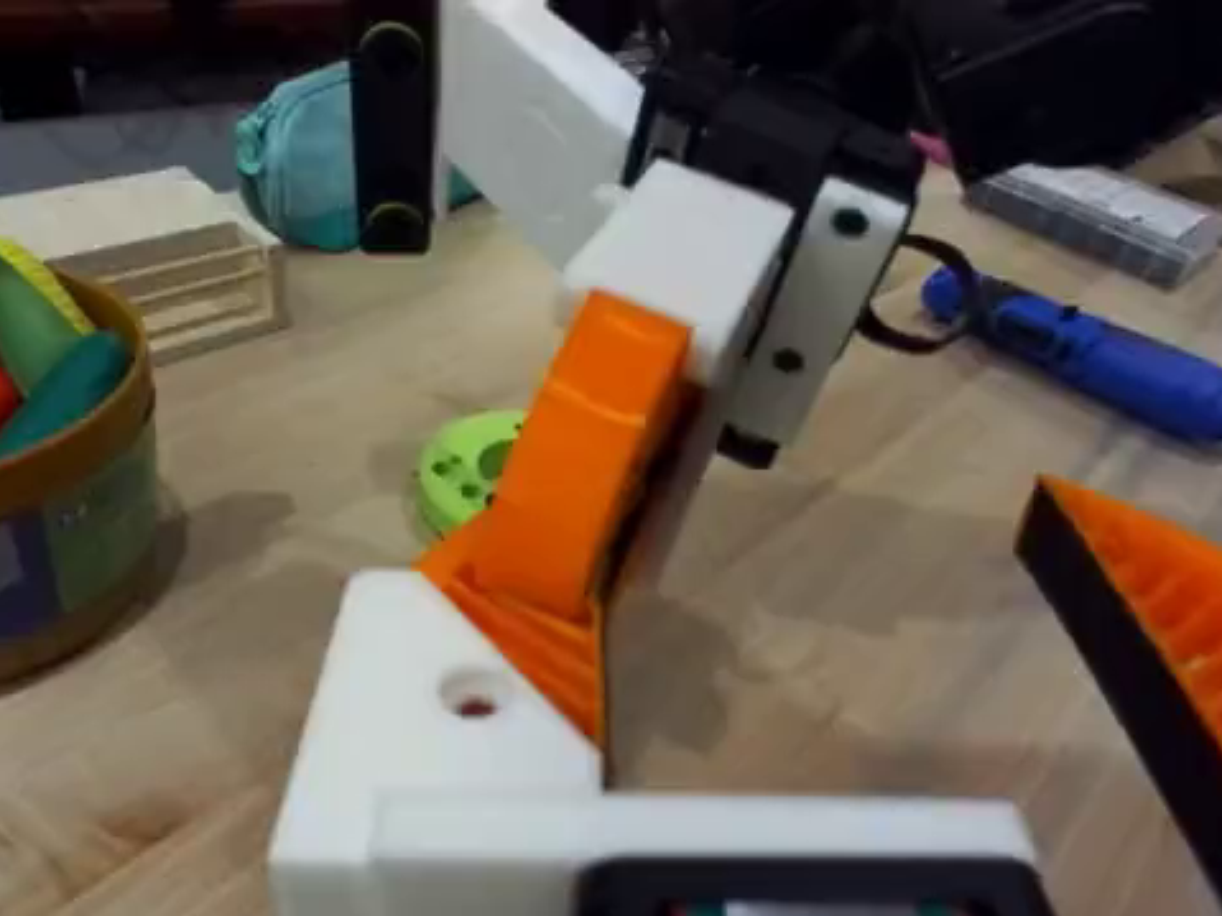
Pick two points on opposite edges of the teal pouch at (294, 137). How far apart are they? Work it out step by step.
Physical size ≈ 9.6 cm
Endpoints: (291, 80), (300, 243)
Size in the image = sqrt((300 - 291)^2 + (243 - 80)^2) = 163 px
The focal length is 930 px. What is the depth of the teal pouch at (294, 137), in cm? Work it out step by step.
Distance = focal length * physical size / size in the image = 930 * 9.6 / 163 = 54.8 cm
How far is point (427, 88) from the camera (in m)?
0.302
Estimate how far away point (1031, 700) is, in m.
0.381
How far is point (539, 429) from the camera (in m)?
0.137
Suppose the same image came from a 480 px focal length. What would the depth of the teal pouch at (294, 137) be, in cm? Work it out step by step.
Distance = focal length * physical size / size in the image = 480 * 9.6 / 163 = 28.3 cm
